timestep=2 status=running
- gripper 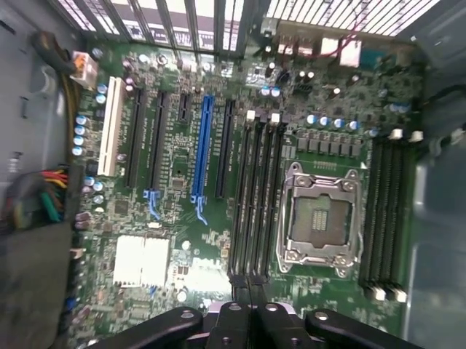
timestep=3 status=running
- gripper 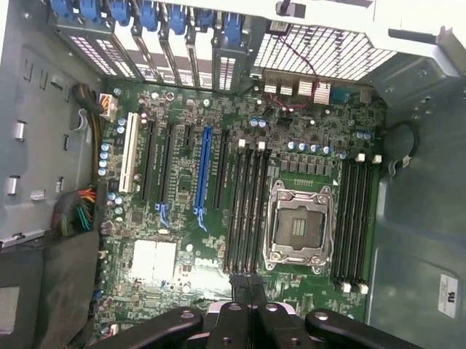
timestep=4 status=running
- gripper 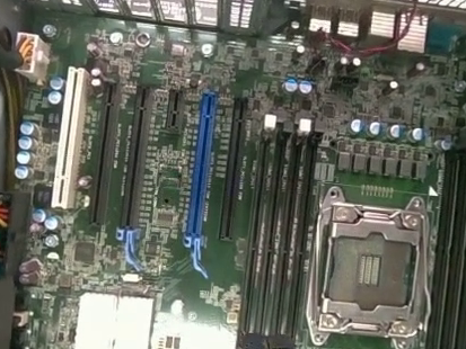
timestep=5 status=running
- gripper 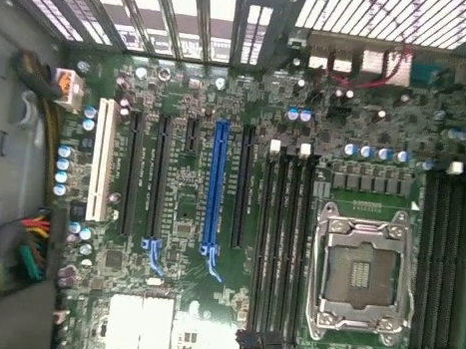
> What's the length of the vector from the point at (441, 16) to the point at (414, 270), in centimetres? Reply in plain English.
The 3D distance between the point at (441, 16) and the point at (414, 270) comes to 17.8 cm.
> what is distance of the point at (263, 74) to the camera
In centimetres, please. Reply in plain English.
The estimated depth of the point at (263, 74) from the camera is 30.0 cm.
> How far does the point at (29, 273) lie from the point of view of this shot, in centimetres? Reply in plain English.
The range from the camera to the point at (29, 273) is 25.1 cm.
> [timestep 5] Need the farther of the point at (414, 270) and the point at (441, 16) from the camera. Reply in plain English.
Between the point at (414, 270) and the point at (441, 16), the greater distance from the camera belongs to the point at (414, 270).
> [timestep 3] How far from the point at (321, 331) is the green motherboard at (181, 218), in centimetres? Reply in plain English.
The green motherboard at (181, 218) and the point at (321, 331) are 24.9 cm apart.
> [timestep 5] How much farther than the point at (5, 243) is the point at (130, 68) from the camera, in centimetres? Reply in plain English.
The point at (130, 68) is farther from the camera than the point at (5, 243) by 7.9 cm.
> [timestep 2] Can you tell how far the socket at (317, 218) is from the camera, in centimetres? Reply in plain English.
The distance between the camera and the socket at (317, 218) comes out to 26.7 cm.
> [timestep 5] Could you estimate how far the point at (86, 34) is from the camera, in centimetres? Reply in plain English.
The point at (86, 34) has a depth from the camera of 27.0 cm.
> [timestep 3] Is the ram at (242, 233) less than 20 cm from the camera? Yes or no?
no
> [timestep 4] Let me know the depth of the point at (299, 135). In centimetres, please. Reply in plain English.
By my estimate, the point at (299, 135) is 27.6 cm from the camera.
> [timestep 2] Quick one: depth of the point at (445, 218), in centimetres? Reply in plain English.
Seen from the camera, the point at (445, 218) lies at a depth of 24.0 cm.
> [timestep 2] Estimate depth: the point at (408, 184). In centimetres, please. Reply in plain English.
The point at (408, 184) has a depth from the camera of 27.5 cm.
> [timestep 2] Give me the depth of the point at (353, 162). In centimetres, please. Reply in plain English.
Looking through the camera, the point at (353, 162) is about 27.3 cm away.
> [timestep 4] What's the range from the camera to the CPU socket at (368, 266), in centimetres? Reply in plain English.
The CPU socket at (368, 266) lies at roughly 28.6 cm from the camera.
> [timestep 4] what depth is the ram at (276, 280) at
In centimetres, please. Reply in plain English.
Measured from the camera, the ram at (276, 280) is 28.3 cm away.
